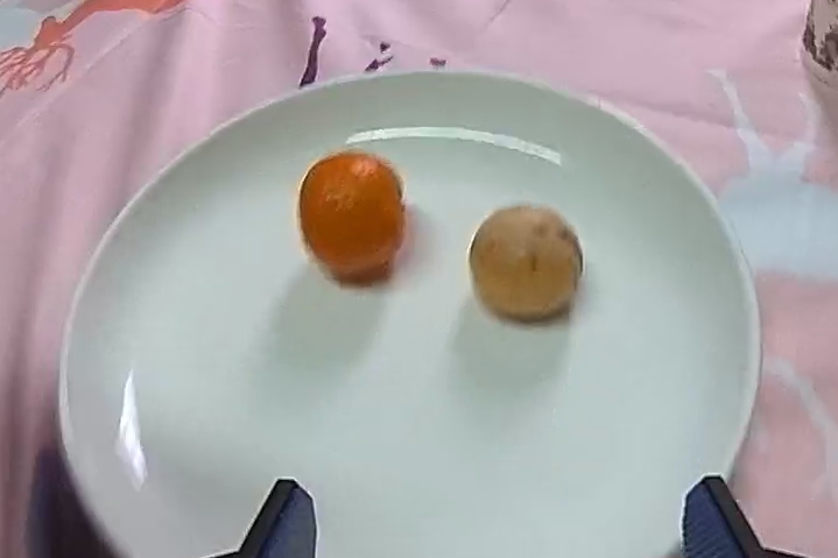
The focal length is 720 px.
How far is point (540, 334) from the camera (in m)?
0.265
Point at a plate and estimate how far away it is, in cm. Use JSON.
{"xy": [234, 433], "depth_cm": 24.4}
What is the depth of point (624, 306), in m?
0.270
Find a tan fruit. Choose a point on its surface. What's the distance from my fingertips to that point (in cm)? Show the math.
Where the fingertips would meet: at (509, 507), depth ~ 12.9 cm
Tan fruit: at (525, 263), depth ~ 24.9 cm
Ahead = object depth - fingertip depth = 24.9 - 12.9 = 12.0 cm
Right of the fingertips ~ 0.6 cm
Down from the fingertips ~ -5.3 cm
Straight-line distance = sqrt(ahead**2 + right**2 + down**2) = sqrt(12.0**2 + 0.6**2 + (-5.3)**2) = 13.1 cm
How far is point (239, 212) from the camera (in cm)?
29.9
